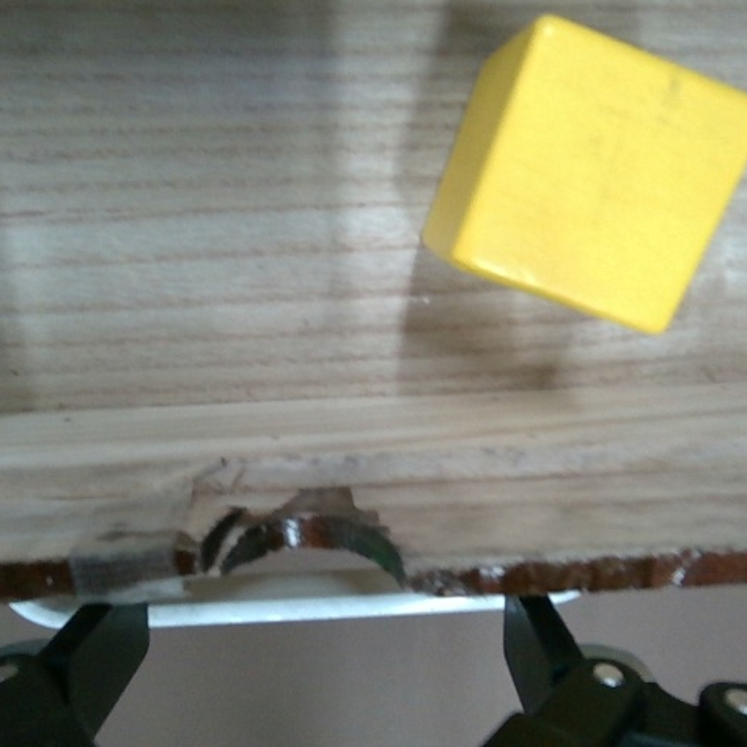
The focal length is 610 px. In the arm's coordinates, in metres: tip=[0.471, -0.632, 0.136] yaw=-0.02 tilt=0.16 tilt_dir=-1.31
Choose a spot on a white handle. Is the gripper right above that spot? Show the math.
White handle: pixel (296, 609)
Going straight down, the gripper lands at: (325, 604)
Error right in the picture: about -0.008 m
Error up in the picture: about -0.001 m
Picture right, in the arm's axes = (cos(yaw), sin(yaw)) = (cos(-0.02), sin(-0.02)) = (1.000, -0.020)
Picture up, in the arm's axes = (-sin(yaw), cos(yaw)) = (0.020, 1.000)
Move = error right * picture right + error up * picture up = -0.008 * (1.000, -0.020) + (-0.001) * (0.020, 1.000) = (-0.008, -0.001) m
Goal = tip + move = (0.471, -0.632) + (-0.008, -0.001) = (0.463, -0.633) m
Length of the move = sqrt((-0.008)^2 + (-0.001)^2) = 0.008 m
Lined up (within 0.02 m)? 0.008 < 0.02, so yes
